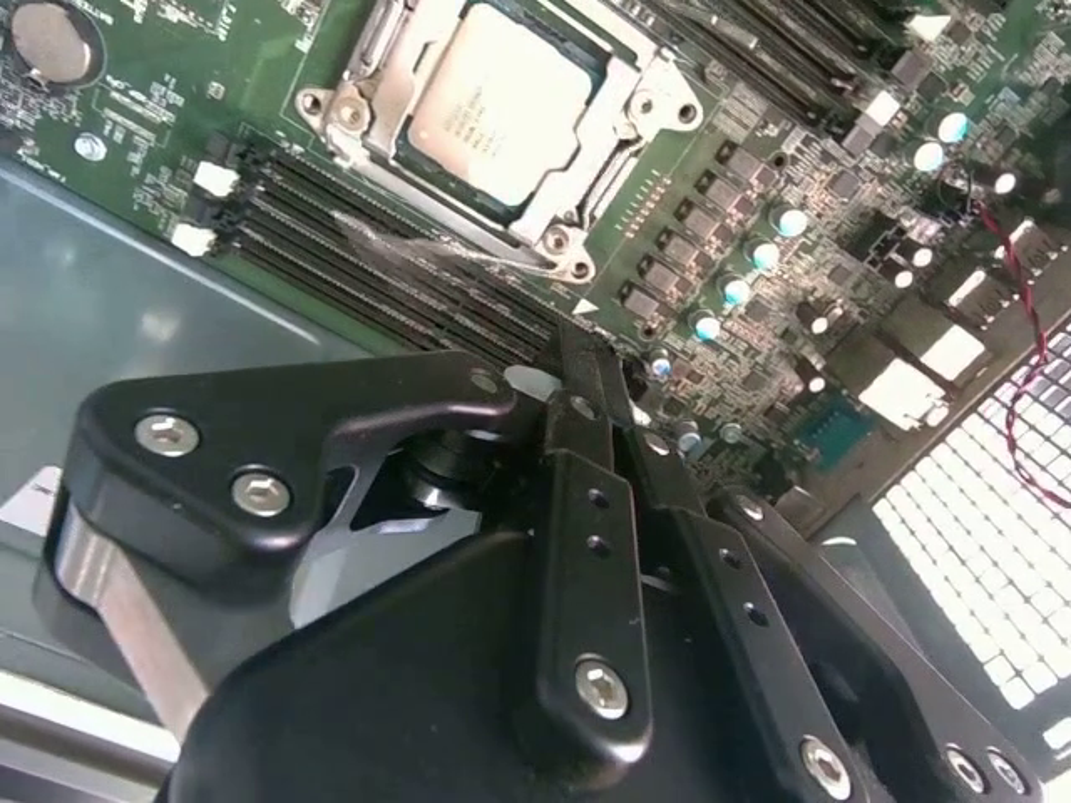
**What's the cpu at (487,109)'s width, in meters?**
~0.045 m

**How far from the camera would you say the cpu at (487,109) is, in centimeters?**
~18.9 cm

